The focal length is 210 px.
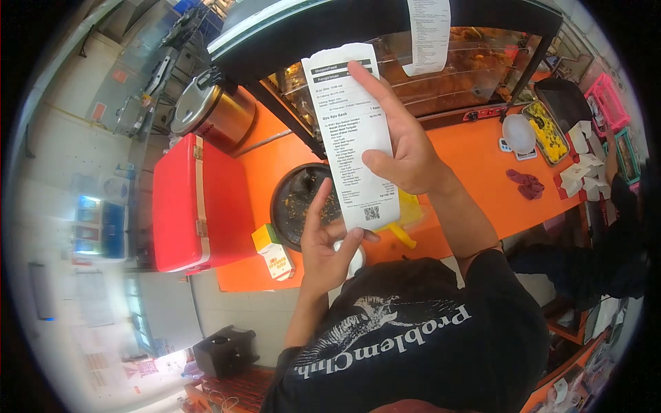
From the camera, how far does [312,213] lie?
0.294 meters

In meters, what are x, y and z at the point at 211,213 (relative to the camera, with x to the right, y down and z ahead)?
(-0.417, 0.005, 0.657)

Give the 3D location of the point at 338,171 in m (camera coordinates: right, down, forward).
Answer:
(0.009, -0.050, 0.257)

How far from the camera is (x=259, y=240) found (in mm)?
845

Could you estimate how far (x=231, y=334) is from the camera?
1658 mm

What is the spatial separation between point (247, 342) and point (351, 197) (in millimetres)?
2054

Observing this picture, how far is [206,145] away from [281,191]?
0.412 meters

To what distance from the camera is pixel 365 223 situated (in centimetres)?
29.7

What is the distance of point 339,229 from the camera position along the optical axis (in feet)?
1.042

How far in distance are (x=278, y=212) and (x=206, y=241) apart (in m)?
0.332

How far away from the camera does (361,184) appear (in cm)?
26.5

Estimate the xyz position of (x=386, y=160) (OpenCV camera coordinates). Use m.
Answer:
(0.058, -0.053, 0.210)

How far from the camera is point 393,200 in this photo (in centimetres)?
27.5

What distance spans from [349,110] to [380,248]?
61.4 cm

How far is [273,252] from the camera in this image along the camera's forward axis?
84.8 cm

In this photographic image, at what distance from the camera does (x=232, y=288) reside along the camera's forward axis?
0.929 m
